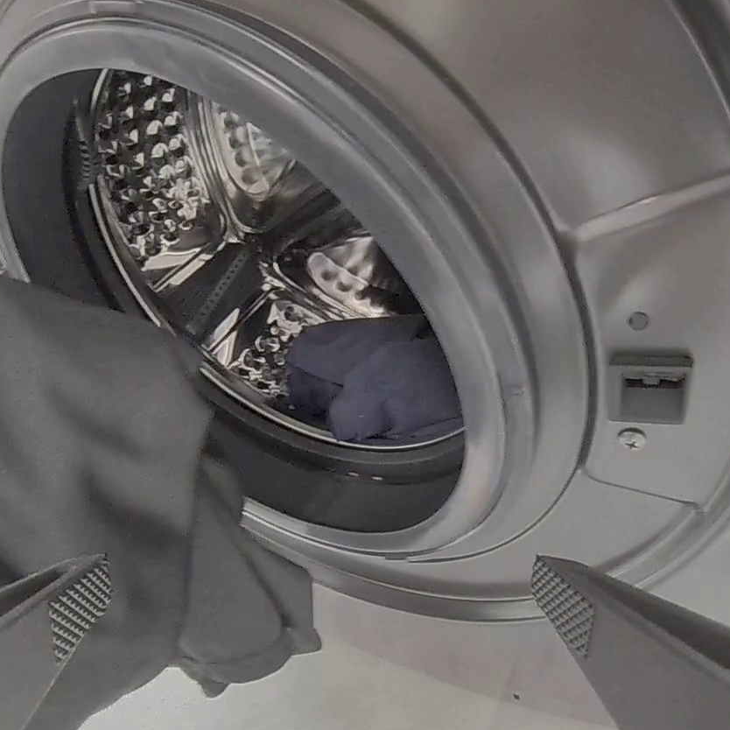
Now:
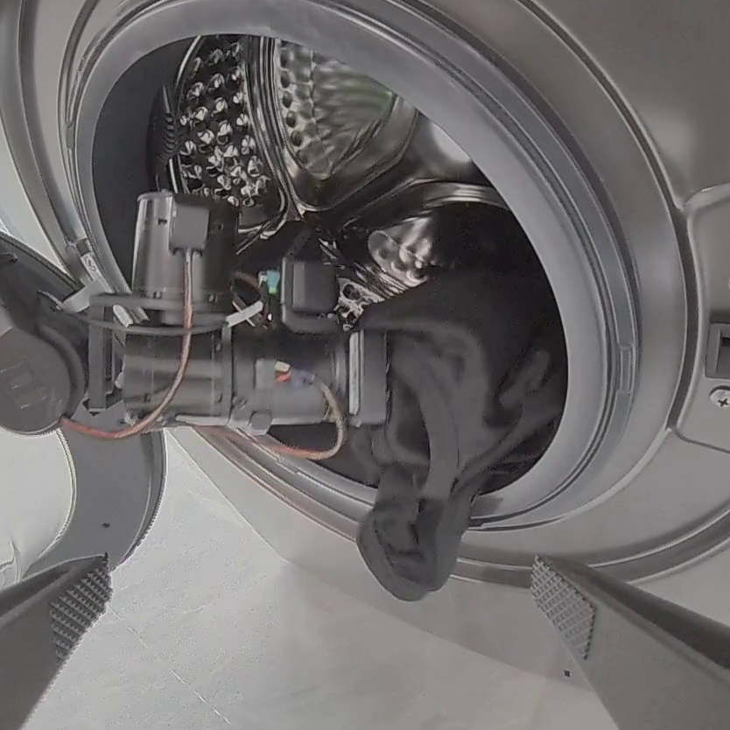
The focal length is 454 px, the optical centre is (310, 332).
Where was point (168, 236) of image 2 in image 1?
moved
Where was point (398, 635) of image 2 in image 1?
[348, 660]
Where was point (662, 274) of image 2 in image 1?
[552, 312]
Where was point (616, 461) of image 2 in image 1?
[527, 501]
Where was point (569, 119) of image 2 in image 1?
[437, 149]
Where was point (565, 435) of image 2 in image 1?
[471, 474]
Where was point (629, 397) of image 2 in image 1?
[530, 439]
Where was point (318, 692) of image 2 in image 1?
[269, 720]
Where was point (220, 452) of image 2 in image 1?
hidden
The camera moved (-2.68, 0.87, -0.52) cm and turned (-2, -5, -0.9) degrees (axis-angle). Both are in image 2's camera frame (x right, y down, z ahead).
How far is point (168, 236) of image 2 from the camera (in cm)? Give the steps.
Match in image 1: it moved, so can't triangulate
Depth by eye: about 18.8 cm
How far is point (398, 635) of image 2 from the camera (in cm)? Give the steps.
Match in image 1: (348, 660)
Lens distortion: too large to triangulate
Depth by eye: about 48.6 cm
